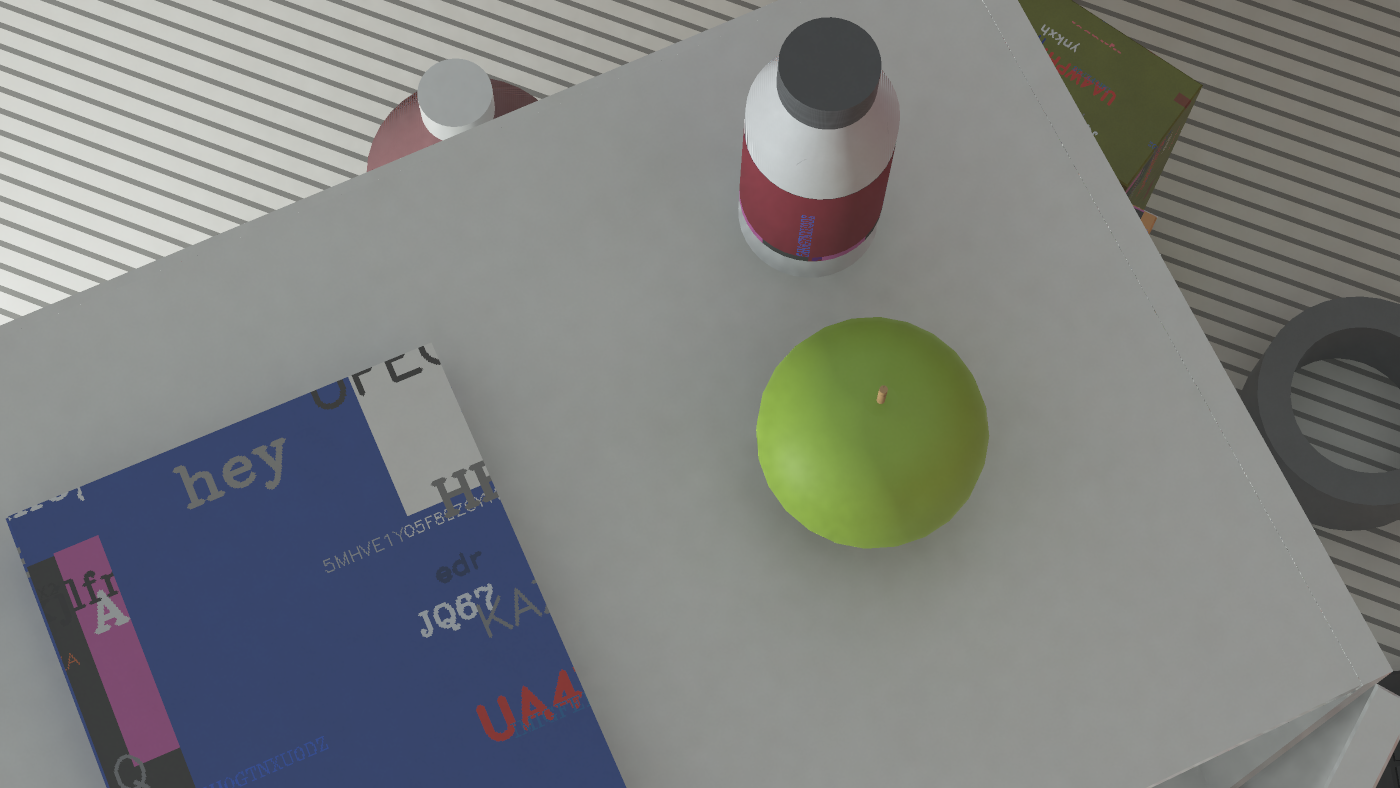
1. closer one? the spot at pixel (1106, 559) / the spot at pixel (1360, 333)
The spot at pixel (1106, 559)
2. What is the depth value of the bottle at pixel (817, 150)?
75 cm
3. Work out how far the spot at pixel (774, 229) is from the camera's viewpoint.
80 cm
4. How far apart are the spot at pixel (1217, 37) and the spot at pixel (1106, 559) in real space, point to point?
63 cm
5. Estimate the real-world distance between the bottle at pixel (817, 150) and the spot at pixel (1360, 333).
60 cm
